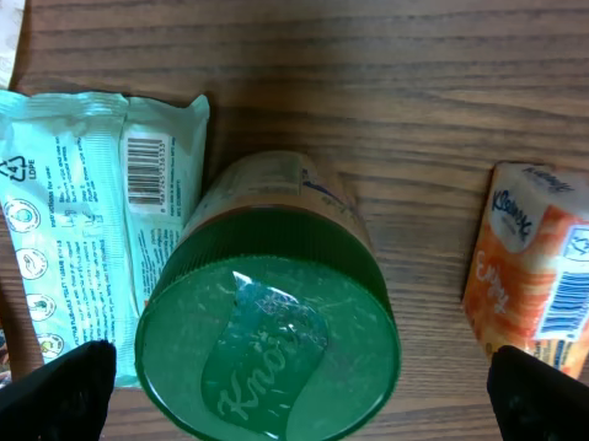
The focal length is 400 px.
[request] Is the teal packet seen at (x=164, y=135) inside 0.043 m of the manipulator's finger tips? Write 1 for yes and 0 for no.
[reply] 0
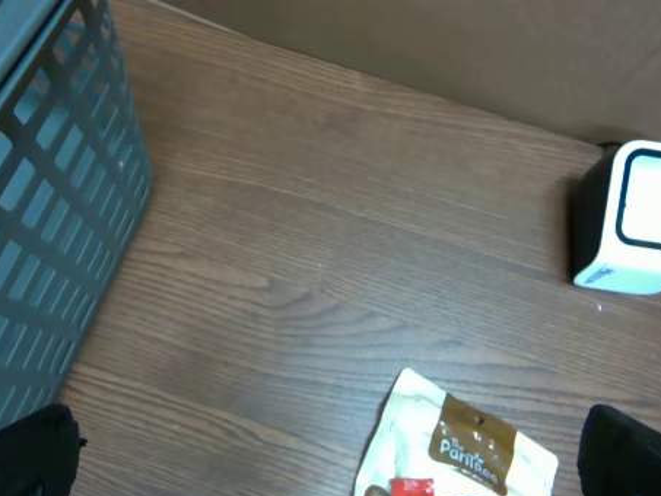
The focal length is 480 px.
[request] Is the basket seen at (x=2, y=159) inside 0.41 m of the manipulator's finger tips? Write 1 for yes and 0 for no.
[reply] 1
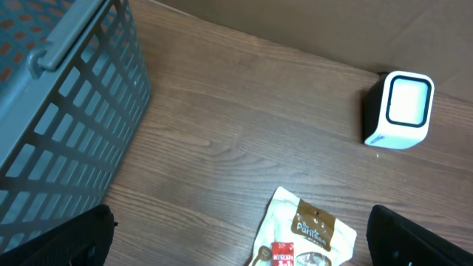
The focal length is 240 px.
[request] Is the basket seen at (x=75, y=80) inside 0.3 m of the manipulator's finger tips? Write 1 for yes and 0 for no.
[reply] 1
